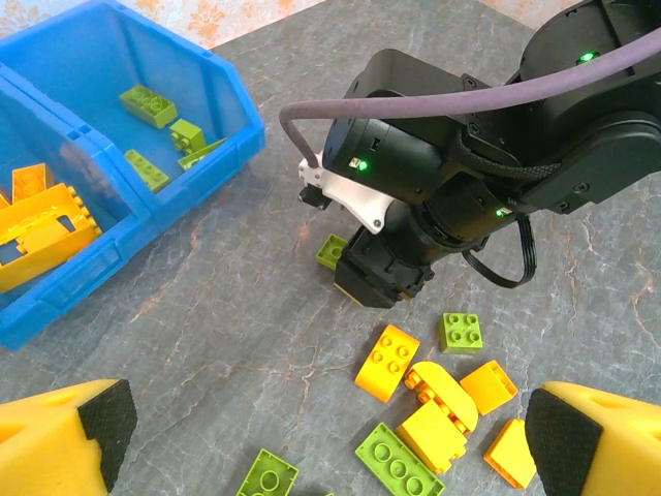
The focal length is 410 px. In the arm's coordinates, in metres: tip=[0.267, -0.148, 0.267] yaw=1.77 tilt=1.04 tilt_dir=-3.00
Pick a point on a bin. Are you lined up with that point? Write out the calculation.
Bin: pixel (101, 262)
Going straight down, the gripper lands at: (308, 482)
Offset right in the picture ≈ -0.183 m
Offset up in the picture ≈ 0.163 m
Picture right, in the arm's axes = (cos(yaw), sin(yaw)) = (cos(1.77), sin(1.77)) = (-0.198, 0.980)
Picture up, in the arm's axes = (-sin(yaw), cos(yaw)) = (-0.980, -0.198)
Move = offset right * picture right + offset up * picture up = -0.183 * (-0.198, 0.980) + 0.163 * (-0.980, -0.198) = (-0.124, -0.212) m
Target = tip + move = (0.267, -0.148) + (-0.124, -0.212) = (0.143, -0.360) m
Distance to move = sqrt((-0.124)^2 + (-0.212)^2) = 0.246 m
Lined up (within 0.02 m)? 0.246 >= 0.02, so no
